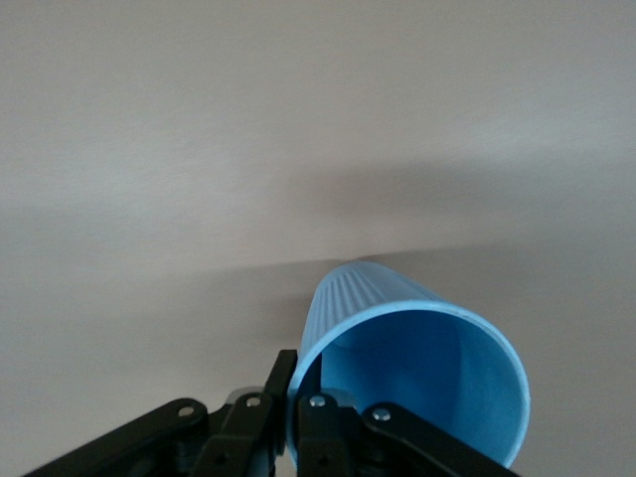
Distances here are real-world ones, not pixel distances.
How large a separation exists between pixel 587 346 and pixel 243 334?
23.0 centimetres

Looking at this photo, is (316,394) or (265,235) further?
(265,235)

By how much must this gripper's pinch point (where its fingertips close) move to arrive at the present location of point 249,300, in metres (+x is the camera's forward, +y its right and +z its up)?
(0.081, -0.035, 0.025)

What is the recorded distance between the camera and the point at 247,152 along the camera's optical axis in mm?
231

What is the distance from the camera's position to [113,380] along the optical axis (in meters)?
0.25

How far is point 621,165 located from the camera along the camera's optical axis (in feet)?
0.78

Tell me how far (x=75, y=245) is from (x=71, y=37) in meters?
0.12

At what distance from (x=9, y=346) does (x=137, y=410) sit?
91mm

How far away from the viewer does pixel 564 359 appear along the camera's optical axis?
0.26m

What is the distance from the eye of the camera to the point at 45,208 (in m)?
0.23

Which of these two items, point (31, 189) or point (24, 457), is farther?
point (24, 457)

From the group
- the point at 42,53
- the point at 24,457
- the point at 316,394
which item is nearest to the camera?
the point at 316,394

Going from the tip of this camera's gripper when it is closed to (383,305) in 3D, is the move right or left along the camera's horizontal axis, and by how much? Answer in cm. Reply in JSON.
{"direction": "right", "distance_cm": 2.8}

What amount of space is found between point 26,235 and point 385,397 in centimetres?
23.2

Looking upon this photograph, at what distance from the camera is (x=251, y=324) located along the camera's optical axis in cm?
24.8

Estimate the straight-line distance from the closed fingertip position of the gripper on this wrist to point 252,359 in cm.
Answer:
9.5

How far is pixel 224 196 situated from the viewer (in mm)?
235

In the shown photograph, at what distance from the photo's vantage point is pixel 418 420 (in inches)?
4.23

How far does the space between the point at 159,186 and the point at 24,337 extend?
133mm

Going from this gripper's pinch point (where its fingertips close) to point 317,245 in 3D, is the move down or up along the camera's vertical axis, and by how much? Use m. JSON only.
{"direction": "up", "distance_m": 0.060}

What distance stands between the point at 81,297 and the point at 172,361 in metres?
0.07

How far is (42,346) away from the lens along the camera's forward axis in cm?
24.6

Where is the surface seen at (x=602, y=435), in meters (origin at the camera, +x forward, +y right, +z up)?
(0.268, 0.197, -0.135)

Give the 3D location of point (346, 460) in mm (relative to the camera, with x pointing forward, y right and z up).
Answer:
(86, 6, -49)

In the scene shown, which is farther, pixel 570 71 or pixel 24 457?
pixel 24 457

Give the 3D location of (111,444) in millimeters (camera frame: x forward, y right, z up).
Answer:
(96, -53, -51)

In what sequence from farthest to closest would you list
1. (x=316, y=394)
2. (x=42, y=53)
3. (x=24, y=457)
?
1. (x=24, y=457)
2. (x=42, y=53)
3. (x=316, y=394)
